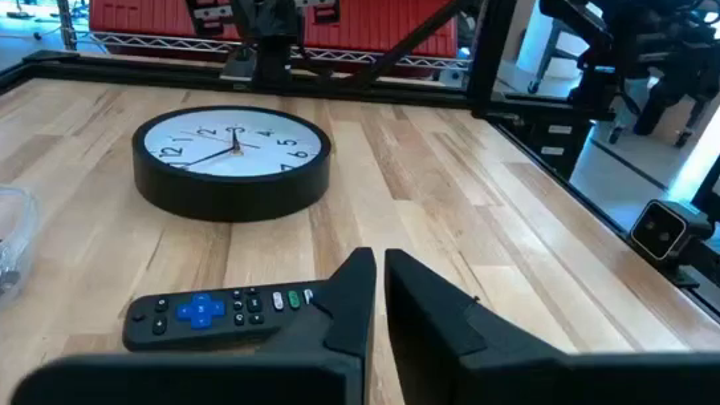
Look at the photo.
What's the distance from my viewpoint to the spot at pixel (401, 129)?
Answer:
about 0.715 meters
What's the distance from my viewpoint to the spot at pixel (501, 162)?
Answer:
about 0.642 meters
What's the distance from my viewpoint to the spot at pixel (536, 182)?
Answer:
about 0.591 meters
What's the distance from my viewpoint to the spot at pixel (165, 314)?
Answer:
about 0.273 meters
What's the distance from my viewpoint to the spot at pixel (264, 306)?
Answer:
about 0.291 meters
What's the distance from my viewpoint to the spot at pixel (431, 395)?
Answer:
about 0.069 meters
